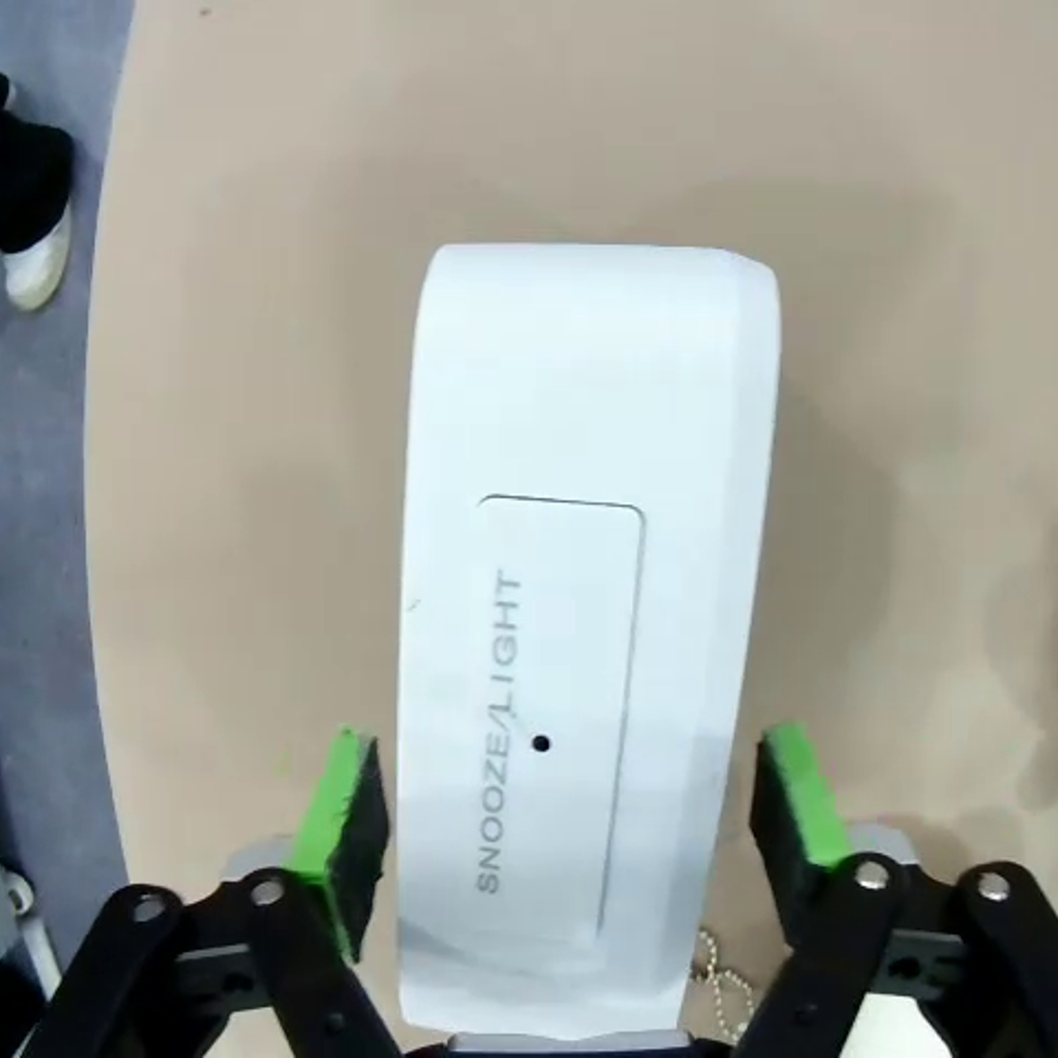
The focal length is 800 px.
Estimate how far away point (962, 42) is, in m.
0.151
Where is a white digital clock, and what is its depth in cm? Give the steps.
Location: (583, 441)
Endpoints: (400, 628), (745, 651)
Size in pixels = √((745 - 400)² + (651 - 628)²) = 346 px
True size ≈ 4.6 cm
Distance = focal length × true size / size in pixels = 800 × 4.6 / 346 = 10.6 cm
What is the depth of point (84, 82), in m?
1.005
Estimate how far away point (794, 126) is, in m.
0.158
